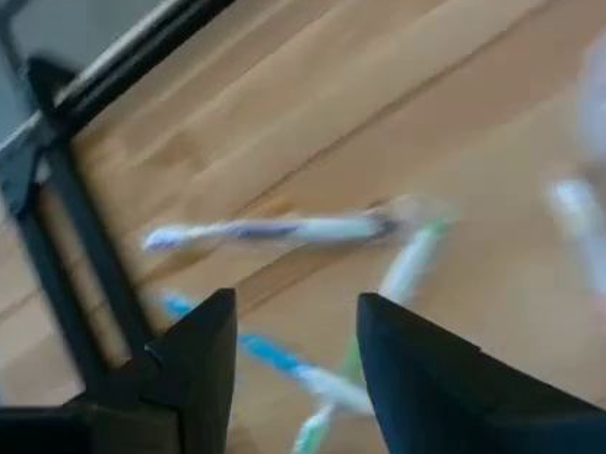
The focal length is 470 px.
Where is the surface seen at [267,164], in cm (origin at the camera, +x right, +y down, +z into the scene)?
(-2.6, -4.5, 34.2)

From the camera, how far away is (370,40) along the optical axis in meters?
0.324

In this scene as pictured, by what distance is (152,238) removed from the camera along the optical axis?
366 mm

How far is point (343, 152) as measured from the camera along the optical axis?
0.327 meters

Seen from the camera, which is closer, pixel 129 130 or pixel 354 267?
pixel 354 267

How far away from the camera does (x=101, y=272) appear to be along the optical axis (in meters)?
0.360

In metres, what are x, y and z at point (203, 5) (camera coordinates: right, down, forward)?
(-0.074, -0.165, 0.345)

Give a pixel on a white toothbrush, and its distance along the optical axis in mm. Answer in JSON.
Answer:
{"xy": [272, 231], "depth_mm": 337}

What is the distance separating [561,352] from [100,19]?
4.832 feet

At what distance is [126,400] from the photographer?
0.058 m

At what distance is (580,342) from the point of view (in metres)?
0.284

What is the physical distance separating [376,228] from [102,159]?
233 millimetres

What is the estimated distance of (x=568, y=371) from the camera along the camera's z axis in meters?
0.286

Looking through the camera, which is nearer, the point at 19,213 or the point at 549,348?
the point at 549,348

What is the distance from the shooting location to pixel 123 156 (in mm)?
376

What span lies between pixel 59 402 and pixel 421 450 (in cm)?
38.7

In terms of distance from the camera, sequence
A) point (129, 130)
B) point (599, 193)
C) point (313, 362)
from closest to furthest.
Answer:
1. point (599, 193)
2. point (313, 362)
3. point (129, 130)
